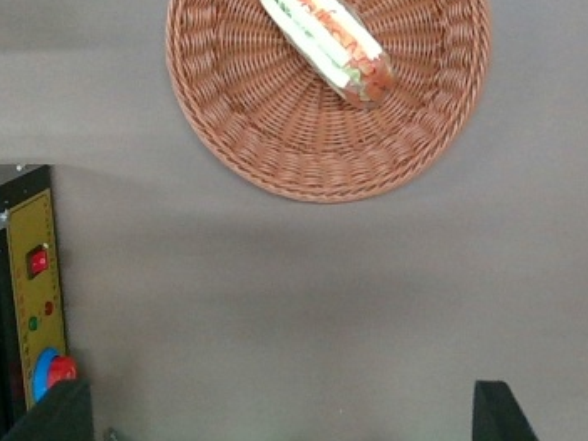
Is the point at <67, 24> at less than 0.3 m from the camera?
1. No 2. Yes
1

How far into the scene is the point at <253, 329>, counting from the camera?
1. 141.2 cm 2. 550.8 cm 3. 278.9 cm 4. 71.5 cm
4

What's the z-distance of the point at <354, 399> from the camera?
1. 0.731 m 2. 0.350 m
1

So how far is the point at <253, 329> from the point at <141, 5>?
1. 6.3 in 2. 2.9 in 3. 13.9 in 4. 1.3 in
3

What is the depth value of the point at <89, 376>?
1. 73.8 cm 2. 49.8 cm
1

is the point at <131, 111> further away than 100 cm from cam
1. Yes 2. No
2

